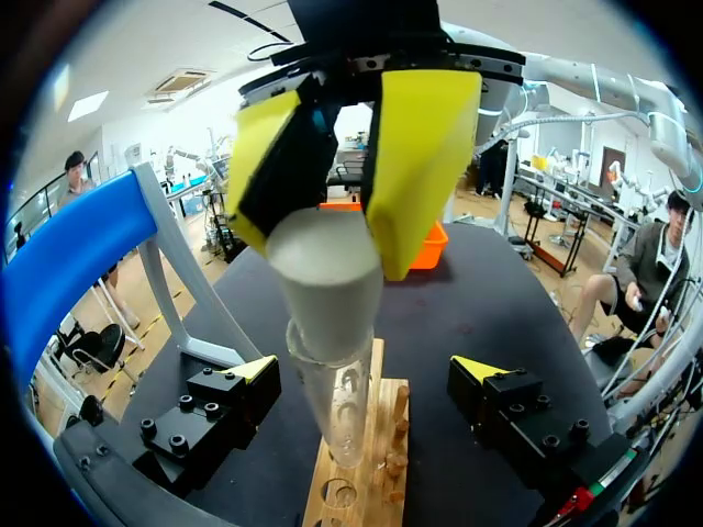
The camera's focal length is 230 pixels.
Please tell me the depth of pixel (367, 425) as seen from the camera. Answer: ~19.8 centimetres
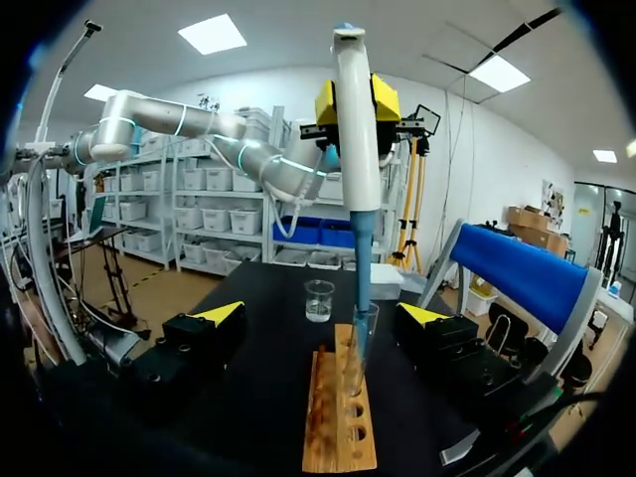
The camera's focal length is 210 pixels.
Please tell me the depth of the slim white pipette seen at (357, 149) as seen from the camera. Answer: ~11.8 centimetres
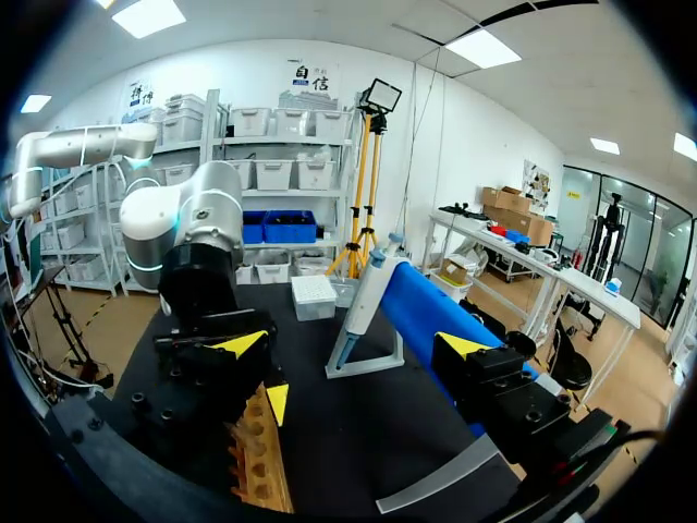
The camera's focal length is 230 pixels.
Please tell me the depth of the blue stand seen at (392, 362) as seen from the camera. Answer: ~43.7 centimetres
